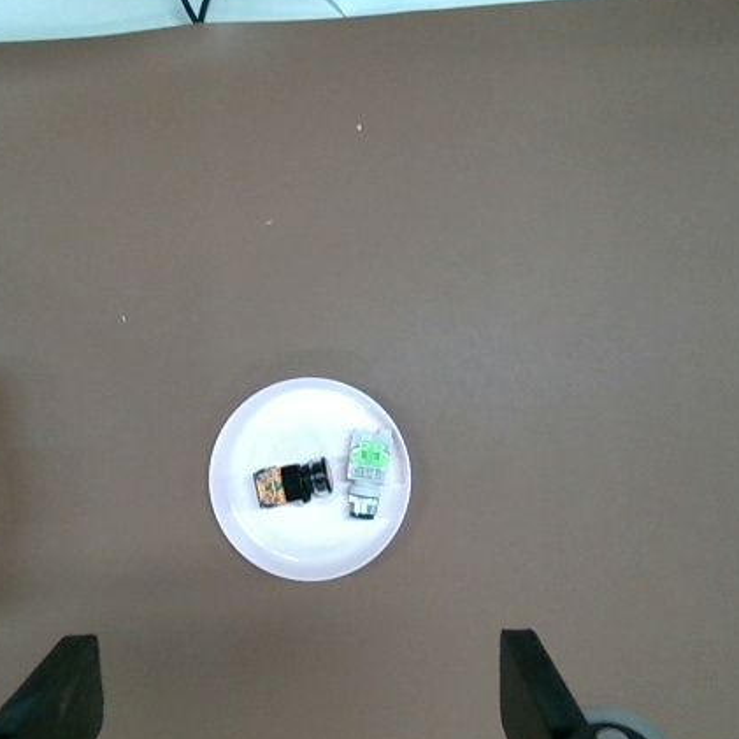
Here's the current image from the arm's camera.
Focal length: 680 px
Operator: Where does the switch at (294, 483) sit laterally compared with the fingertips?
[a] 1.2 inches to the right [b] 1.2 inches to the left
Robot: b
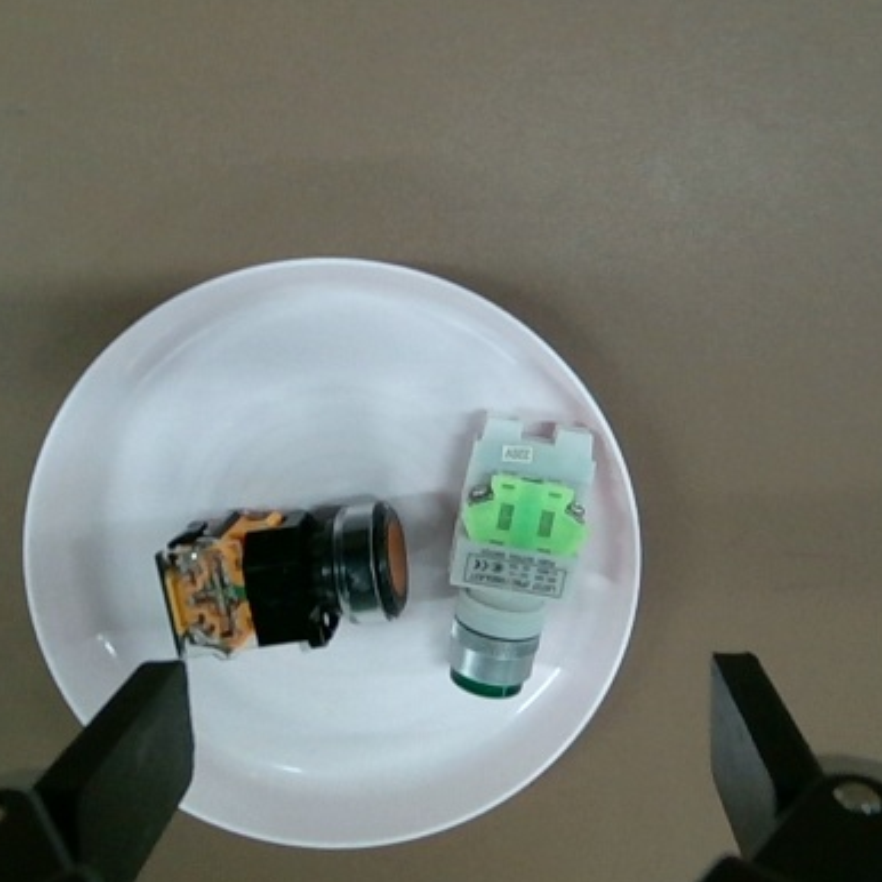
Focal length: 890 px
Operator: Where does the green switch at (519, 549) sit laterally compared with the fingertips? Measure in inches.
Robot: 0.6 inches to the right.
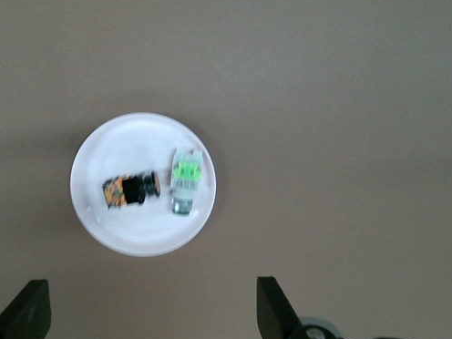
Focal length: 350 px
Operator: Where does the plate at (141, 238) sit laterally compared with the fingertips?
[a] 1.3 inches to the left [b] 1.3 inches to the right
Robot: a
